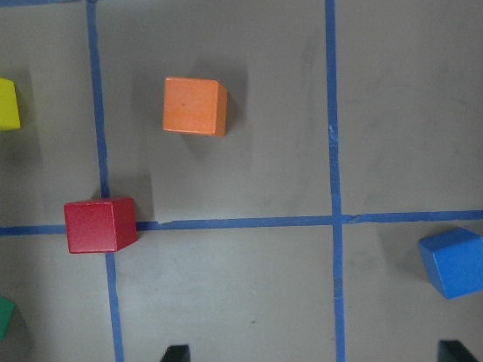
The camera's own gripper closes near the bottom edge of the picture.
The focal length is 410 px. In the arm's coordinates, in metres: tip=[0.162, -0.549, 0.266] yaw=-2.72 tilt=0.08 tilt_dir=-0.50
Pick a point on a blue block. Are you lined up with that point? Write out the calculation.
Blue block: pixel (457, 260)
Where the gripper would land: (306, 248)
Gap right in the image ≈ 0.138 m
Gap up in the image ≈ -0.005 m
Image right, in the arm's axes = (cos(yaw), sin(yaw)) = (cos(-2.72), sin(-2.72)) = (-0.912, -0.409)
Image up, in the arm's axes = (-sin(yaw), cos(yaw)) = (0.409, -0.912)
Move = gap right × image right + gap up × image up = 0.138 × (-0.912, -0.409) + (-0.005) × (0.409, -0.912) = (-0.128, -0.052) m
Goal = tip + move = (0.162, -0.549) + (-0.128, -0.052) = (0.034, -0.601) m
Distance to move = √((-0.128)² + (-0.052)²) = 0.138 m
Lined up (within 0.02 m)? 0.138 ≥ 0.02, so no
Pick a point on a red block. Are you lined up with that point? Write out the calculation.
Red block: pixel (100, 225)
Where the gripper would land: (306, 248)
Gap right in the image ≈ -0.195 m
Gap up in the image ≈ 0.033 m
Image right, in the arm's axes = (cos(yaw), sin(yaw)) = (cos(-2.72), sin(-2.72)) = (-0.912, -0.409)
Image up, in the arm's axes = (-sin(yaw), cos(yaw)) = (0.409, -0.912)
Move = gap right × image right + gap up × image up = -0.195 × (-0.912, -0.409) + 0.033 × (0.409, -0.912) = (0.191, 0.050) m
Goal = tip + move = (0.162, -0.549) + (0.191, 0.050) = (0.353, -0.499) m
Distance to move = √(0.191² + 0.050²) = 0.197 m
Lined up (within 0.02 m)? 0.197 ≥ 0.02, so no
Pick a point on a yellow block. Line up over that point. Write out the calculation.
Yellow block: pixel (9, 101)
Where the gripper would land: (306, 248)
Gap right in the image ≈ -0.299 m
Gap up in the image ≈ 0.158 m
Image right, in the arm's axes = (cos(yaw), sin(yaw)) = (cos(-2.72), sin(-2.72)) = (-0.912, -0.409)
Image up, in the arm's axes = (-sin(yaw), cos(yaw)) = (0.409, -0.912)
Move = gap right × image right + gap up × image up = -0.299 × (-0.912, -0.409) + 0.158 × (0.409, -0.912) = (0.337, -0.022) m
Goal = tip + move = (0.162, -0.549) + (0.337, -0.022) = (0.499, -0.571) m
Distance to move = √(0.337² + (-0.022)²) = 0.338 m
Lined up already (within 0.02 m)? 0.338 ≥ 0.02, so no
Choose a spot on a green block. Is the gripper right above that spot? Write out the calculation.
Green block: pixel (6, 306)
Where the gripper would land: (306, 248)
Gap right in the image ≈ -0.328 m
Gap up in the image ≈ -0.059 m
Image right, in the arm's axes = (cos(yaw), sin(yaw)) = (cos(-2.72), sin(-2.72)) = (-0.912, -0.409)
Image up, in the arm's axes = (-sin(yaw), cos(yaw)) = (0.409, -0.912)
Move = gap right × image right + gap up × image up = -0.328 × (-0.912, -0.409) + (-0.059) × (0.409, -0.912) = (0.275, 0.188) m
Goal = tip + move = (0.162, -0.549) + (0.275, 0.188) = (0.437, -0.361) m
Distance to move = √(0.275² + 0.188²) = 0.333 m
Lined up (within 0.02 m)? 0.333 ≥ 0.02, so no
